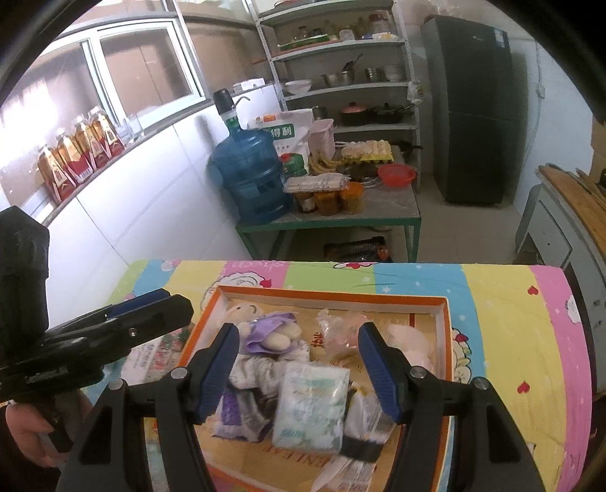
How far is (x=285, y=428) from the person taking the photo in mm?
149

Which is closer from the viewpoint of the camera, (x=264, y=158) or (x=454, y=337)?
(x=454, y=337)

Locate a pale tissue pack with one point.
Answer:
(311,409)

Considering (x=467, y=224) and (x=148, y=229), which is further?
(x=467, y=224)

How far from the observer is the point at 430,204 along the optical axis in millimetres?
1606

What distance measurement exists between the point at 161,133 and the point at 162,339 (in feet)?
2.365

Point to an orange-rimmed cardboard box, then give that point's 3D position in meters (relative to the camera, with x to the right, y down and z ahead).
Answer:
(333, 297), at (0.039, 0.038, 0.266)

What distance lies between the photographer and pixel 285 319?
23.8cm

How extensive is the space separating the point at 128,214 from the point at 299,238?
123.6 cm

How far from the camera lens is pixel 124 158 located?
1.593 feet

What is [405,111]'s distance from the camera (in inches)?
52.93

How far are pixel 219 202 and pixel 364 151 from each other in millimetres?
824

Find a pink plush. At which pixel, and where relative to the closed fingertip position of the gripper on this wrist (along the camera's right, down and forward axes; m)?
(409, 341), offset (0.101, 0.035, 0.063)

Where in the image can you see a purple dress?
(273, 333)

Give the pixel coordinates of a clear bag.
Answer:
(337, 333)

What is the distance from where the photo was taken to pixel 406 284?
28.2 centimetres

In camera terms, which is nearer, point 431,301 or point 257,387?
point 257,387

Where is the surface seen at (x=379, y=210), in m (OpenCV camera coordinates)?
(0.312, -0.212, 0.862)

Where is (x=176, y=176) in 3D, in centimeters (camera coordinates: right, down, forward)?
(-44.2, -31.5, 70.1)

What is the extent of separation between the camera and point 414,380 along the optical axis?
68 millimetres

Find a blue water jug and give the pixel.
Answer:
(248, 178)

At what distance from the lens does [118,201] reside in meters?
0.494

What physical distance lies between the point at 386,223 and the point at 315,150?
65.4 centimetres
